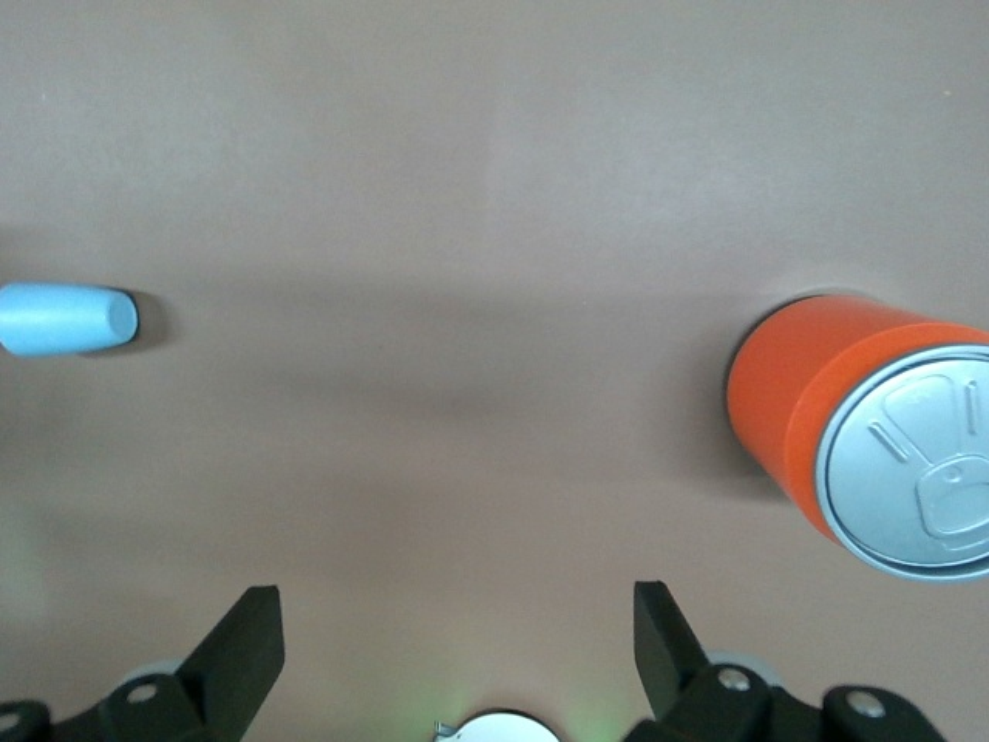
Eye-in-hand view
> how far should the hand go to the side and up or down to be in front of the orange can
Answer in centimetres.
right: 24.9 centimetres / up: 1.3 centimetres
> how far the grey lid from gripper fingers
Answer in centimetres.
35.6 centimetres
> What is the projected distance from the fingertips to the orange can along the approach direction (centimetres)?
22.4 centimetres
